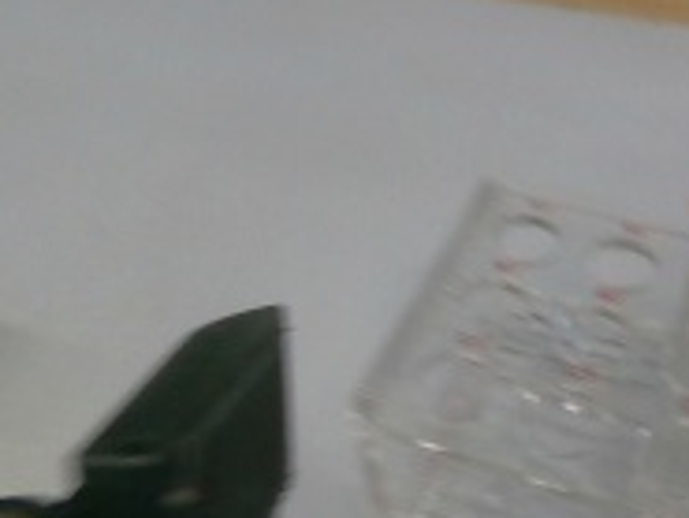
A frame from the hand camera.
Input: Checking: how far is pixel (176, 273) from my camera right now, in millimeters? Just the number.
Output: 304
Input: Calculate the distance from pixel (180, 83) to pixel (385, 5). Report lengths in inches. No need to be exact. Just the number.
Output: 4
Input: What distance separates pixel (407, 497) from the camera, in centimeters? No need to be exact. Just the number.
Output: 22
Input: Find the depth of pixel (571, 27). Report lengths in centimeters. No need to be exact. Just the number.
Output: 40
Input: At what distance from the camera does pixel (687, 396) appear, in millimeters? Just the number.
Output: 159
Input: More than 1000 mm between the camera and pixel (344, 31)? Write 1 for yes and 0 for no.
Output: 0
